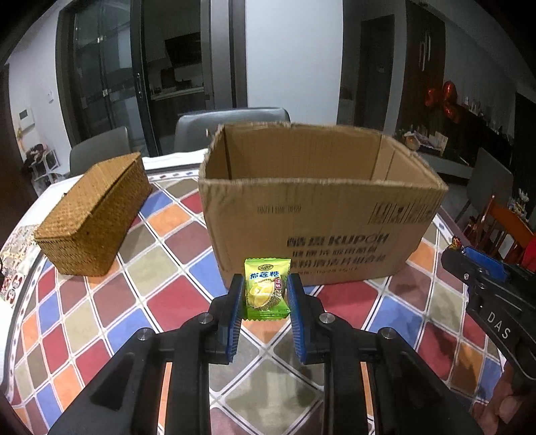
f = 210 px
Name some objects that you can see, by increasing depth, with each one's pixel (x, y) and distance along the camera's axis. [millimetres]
- cardboard box: [344, 203], 147 mm
- gray chair: [193, 131], 563 mm

